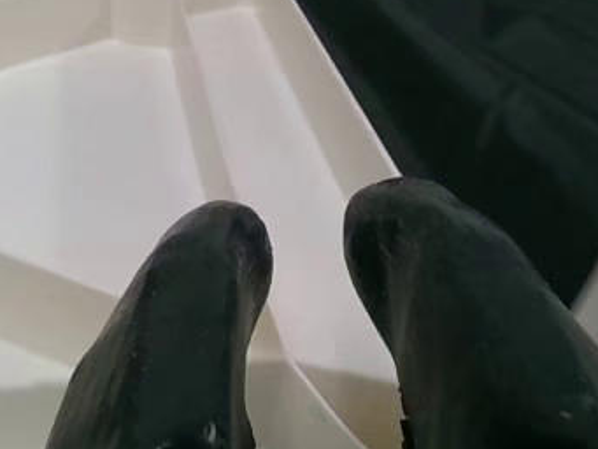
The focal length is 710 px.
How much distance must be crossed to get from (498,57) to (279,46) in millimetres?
125

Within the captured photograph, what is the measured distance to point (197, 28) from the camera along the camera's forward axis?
13.32 inches

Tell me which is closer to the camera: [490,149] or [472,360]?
[472,360]

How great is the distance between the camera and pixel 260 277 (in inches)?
3.61

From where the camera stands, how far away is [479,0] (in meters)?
0.414

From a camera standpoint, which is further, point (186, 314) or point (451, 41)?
point (451, 41)

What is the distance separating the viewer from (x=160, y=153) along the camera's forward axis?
259mm

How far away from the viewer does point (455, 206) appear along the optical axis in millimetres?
87

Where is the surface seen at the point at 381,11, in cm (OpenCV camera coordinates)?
(4.6, -11.9, 39.1)

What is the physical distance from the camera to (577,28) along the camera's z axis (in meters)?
0.409

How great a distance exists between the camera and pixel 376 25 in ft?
1.269

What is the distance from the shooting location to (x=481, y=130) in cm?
32.7

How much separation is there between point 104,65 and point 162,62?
0.026 m

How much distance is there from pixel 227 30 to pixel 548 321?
0.298 meters

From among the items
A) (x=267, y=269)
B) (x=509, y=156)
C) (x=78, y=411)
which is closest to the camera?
(x=78, y=411)

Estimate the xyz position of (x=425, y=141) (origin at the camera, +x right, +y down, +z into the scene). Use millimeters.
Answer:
(54, -37, 311)

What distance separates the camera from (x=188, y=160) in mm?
258

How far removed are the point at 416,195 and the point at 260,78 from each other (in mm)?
229

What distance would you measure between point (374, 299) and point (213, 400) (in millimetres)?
35

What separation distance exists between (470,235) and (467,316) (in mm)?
13

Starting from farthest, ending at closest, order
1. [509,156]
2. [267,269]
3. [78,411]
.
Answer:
1. [509,156]
2. [267,269]
3. [78,411]

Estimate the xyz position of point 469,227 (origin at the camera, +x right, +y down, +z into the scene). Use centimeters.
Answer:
(1.9, 0.0, 8.1)

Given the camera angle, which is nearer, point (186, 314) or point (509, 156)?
point (186, 314)
